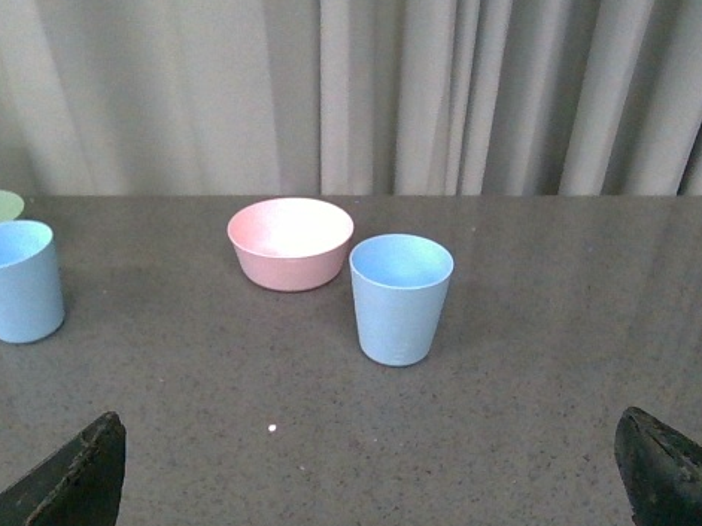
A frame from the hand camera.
Q: Tell me the distance between the camera and point (x=368, y=69).
A: 0.667 m
Q: Tell me if the pink bowl near (x=291, y=242) is nearer to the camera than 0.39 m. Answer yes or no.
A: no
Q: What depth does the camera see point (x=638, y=173) at?
A: 0.754 m
